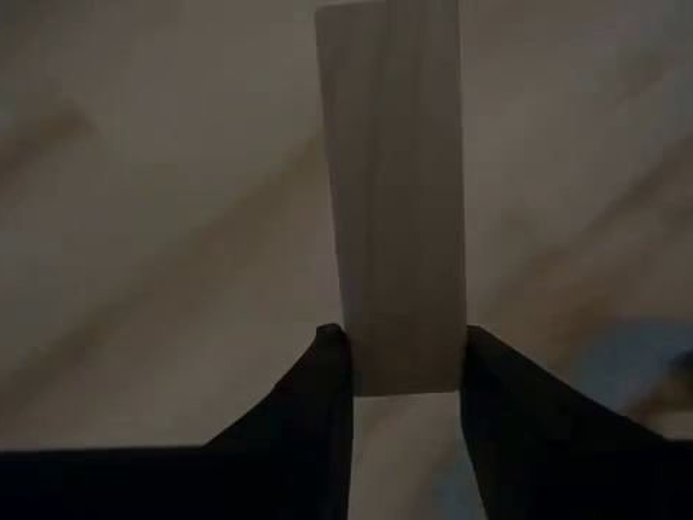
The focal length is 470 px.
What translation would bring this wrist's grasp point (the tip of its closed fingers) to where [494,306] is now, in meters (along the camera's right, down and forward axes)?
(0.070, 0.007, 0.154)

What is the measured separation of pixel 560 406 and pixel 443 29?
6.7 centimetres

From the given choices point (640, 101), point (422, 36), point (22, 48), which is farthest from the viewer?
point (640, 101)

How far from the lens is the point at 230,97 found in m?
0.232

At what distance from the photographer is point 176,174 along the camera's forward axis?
9.05 inches

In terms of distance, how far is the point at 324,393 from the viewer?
0.069m

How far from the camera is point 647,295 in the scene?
280 mm

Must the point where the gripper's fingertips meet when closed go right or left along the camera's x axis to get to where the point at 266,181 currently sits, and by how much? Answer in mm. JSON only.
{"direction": "left", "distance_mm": 55}

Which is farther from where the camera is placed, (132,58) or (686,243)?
(686,243)

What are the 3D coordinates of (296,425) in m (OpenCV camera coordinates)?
(-0.006, 0.021, 0.060)

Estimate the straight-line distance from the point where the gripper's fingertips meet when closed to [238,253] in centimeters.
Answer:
14.7

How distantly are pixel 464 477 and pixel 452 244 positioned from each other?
8.58 inches

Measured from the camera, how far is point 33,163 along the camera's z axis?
0.719 ft

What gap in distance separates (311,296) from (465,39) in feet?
0.530

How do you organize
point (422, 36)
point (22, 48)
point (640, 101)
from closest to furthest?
1. point (422, 36)
2. point (22, 48)
3. point (640, 101)

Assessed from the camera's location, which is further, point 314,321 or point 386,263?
point 314,321

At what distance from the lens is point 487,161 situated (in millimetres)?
257

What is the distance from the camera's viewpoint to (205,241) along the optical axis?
23.4 cm

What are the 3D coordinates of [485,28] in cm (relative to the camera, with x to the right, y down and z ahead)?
(7.6, -12.7, 25.3)

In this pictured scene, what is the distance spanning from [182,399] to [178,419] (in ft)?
0.035

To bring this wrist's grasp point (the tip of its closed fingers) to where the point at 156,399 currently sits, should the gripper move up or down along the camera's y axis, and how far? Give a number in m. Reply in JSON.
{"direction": "down", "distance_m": 0.049}

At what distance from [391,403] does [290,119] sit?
6.30 inches

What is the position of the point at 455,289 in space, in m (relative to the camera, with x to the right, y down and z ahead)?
(0.022, 0.006, 0.095)

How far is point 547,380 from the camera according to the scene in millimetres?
73

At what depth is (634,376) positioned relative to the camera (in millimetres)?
220

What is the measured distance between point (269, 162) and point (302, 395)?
184 millimetres
